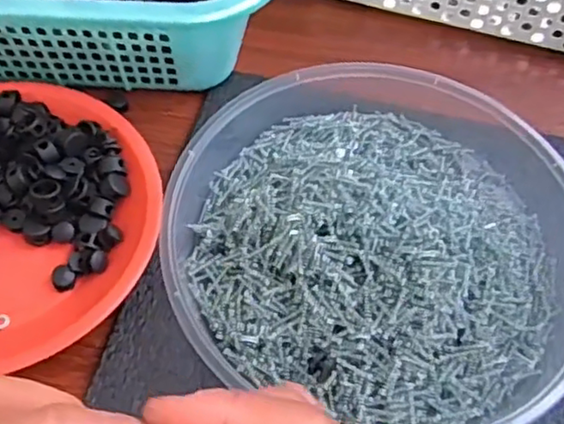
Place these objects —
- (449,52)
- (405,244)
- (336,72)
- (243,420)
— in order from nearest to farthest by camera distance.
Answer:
(243,420), (405,244), (336,72), (449,52)

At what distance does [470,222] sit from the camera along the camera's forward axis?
36.2cm

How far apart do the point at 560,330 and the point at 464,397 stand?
0.07 m

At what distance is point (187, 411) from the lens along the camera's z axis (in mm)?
180

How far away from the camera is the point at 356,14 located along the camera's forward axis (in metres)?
0.50

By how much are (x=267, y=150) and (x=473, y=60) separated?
18.6cm

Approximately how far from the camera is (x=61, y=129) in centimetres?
38.3

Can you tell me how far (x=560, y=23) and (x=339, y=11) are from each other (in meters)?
0.16

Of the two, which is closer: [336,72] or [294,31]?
[336,72]

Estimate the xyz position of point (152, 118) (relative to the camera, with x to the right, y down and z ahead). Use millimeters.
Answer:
(-89, -64, 430)

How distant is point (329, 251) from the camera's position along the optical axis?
333 millimetres

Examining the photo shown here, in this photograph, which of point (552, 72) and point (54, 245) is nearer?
point (54, 245)

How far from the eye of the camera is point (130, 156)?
386 mm

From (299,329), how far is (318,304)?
16mm

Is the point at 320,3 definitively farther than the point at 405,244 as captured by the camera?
Yes

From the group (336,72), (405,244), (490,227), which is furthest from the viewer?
(336,72)

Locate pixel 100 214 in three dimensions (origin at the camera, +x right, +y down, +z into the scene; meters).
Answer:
(-0.108, 0.001, 0.376)

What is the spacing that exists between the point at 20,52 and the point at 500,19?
13.33 inches

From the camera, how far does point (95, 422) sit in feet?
0.56

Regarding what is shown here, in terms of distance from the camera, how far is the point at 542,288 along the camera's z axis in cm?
36.1

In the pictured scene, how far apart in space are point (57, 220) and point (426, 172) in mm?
223

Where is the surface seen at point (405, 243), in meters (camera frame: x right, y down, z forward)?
(0.064, 0.016, 0.333)

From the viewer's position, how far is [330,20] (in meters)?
0.49
